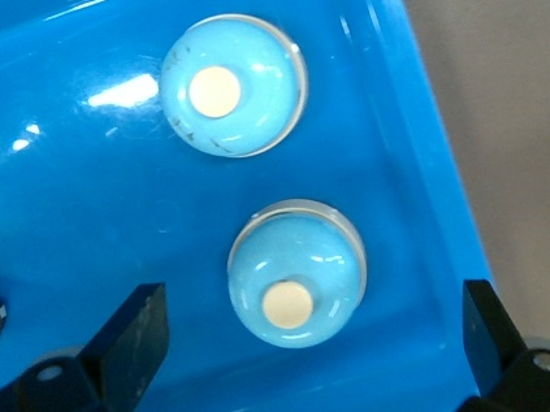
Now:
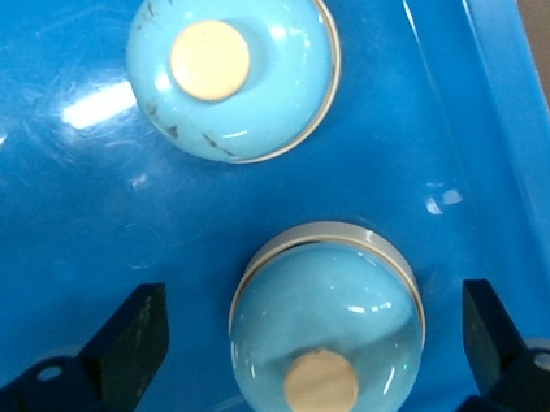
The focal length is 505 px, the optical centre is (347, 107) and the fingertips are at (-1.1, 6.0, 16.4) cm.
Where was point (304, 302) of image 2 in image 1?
[278, 251]
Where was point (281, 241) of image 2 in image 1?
[265, 211]
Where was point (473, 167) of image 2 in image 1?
[397, 162]
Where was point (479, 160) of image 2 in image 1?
[399, 156]
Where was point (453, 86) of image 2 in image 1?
[381, 101]
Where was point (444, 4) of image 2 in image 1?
[371, 44]
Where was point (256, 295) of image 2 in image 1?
[246, 247]
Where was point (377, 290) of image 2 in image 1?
[331, 246]
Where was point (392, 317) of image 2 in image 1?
[339, 264]
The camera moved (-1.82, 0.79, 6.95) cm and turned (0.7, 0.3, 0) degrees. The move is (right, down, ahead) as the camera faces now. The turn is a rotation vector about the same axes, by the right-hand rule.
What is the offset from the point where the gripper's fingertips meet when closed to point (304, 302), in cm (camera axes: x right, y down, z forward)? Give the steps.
In image 1: (278, 251)
Lens distortion: small
Without the rotation = (278, 251) rotated by (-0.7, -0.3, 0) degrees = (275, 258)
Shift in y = 258 - 302 = -44 px
Pixels from centre = 258 - 107 = 151 px
Depth = (focal length * move down - pixels from centre * move ahead) / shift = (505 * 0.79 - 151 * 6.95) / (-44) = (398.95 - 1049.45) / (-44) = -650.5 / (-44) = 14.8 cm
Right of the camera = (x - centre x) * depth / focal length = (304 - 347) * 14.8 / 505 = -1.3 cm
Down from the camera = (y - centre y) * depth / focal length = (302 - 107) * 14.8 / 505 = 5.7 cm
Offset = (right, down, depth) - fingertips = (-1.3, 5.7, 14.8) - (-1.1, 6.0, 16.4) = (-0.2, -0.3, -1.6) cm
Between the fingers? yes
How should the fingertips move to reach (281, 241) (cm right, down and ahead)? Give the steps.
In image 1: (265, 211)
Lens distortion: small
Without the rotation = (265, 211) rotated by (-0.7, -0.3, 0) degrees = (262, 218)
Shift in y = 218 - 241 = -23 px
Pixels from centre = 218 - 107 = 111 px
Depth = (focal length * move down - pixels from centre * move ahead) / shift = (505 * 0.79 - 111 * 6.95) / (-23) = (398.95 - 771.45) / (-23) = -372.5 / (-23) = 16.2 cm
Right of the camera = (x - centre x) * depth / focal length = (281 - 347) * 16.2 / 505 = -2.1 cm
Down from the camera = (y - centre y) * depth / focal length = (241 - 107) * 16.2 / 505 = 4.3 cm
Offset = (right, down, depth) - fingertips = (-2.1, 4.3, 16.2) - (-1.1, 6.0, 16.4) = (-1.0, -1.7, -0.2) cm
Between the fingers? maybe
